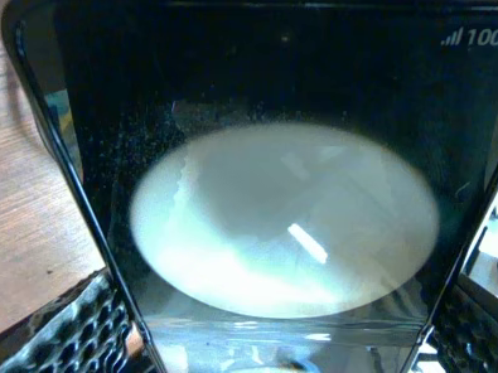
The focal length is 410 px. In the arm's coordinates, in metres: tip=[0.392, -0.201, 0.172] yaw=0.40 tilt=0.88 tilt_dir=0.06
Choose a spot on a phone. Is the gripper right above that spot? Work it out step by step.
Phone: at (285, 109)
Going straight down, the gripper lands at: (286, 291)
Error right in the picture ≈ 0.000 m
Error up in the picture ≈ 0.052 m
Picture right, in the arm's axes = (cos(yaw), sin(yaw)) = (cos(0.40), sin(0.40)) = (0.921, 0.389)
Picture up, in the arm's axes = (-sin(yaw), cos(yaw)) = (-0.389, 0.921)
Move = error right × picture right + error up × picture up = 0.000 × (0.921, 0.389) + 0.052 × (-0.389, 0.921) = (-0.020, 0.048) m
New position = tip + move = (0.392, -0.201) + (-0.020, 0.048) = (0.372, -0.153) m
Distance to move = √((-0.020)² + 0.048²) = 0.052 m
Lined up (within 0.02 m)? 0.052 ≥ 0.02, so no
